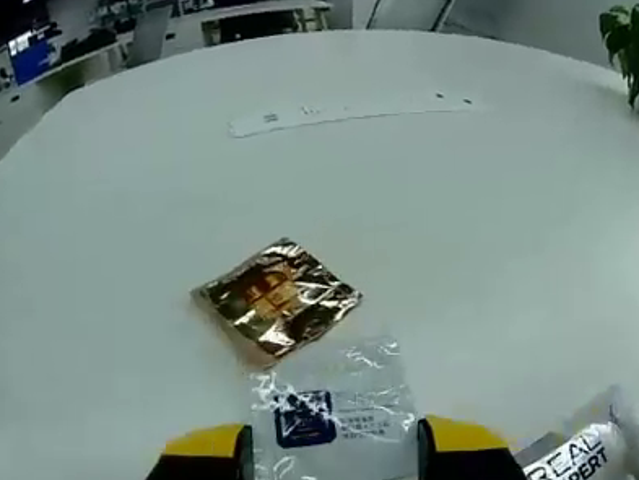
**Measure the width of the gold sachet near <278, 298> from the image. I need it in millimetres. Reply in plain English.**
The gold sachet near <278, 298> is approximately 59 millimetres in width.

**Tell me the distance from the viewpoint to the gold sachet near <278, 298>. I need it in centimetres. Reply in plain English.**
Along the camera's viewing axis, the gold sachet near <278, 298> is 16.6 centimetres out.

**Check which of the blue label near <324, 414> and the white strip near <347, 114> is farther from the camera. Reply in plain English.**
Between the blue label near <324, 414> and the white strip near <347, 114>, the one lying at greater depth is the white strip.

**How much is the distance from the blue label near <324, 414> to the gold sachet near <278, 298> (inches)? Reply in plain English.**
The straight-line distance between the blue label near <324, 414> and the gold sachet near <278, 298> is 2.4 inches.

